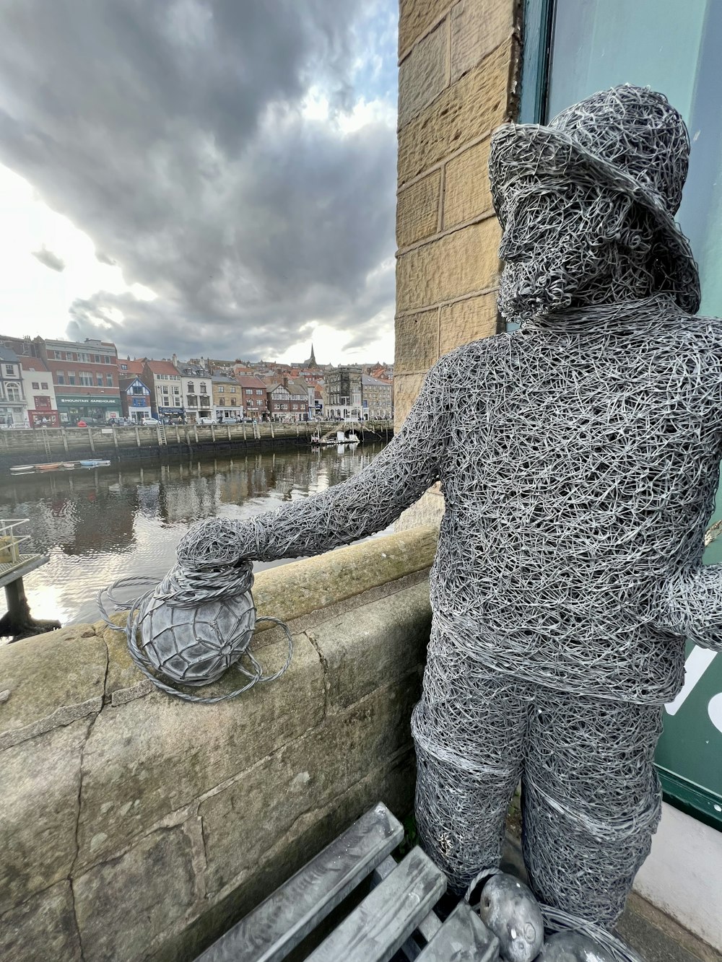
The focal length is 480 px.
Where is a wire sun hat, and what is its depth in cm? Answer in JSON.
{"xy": [612, 161], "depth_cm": 70.9}
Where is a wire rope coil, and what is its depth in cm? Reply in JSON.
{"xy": [193, 627], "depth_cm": 84.9}
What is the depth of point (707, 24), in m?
1.095
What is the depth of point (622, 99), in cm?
71.2
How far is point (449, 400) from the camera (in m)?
0.885
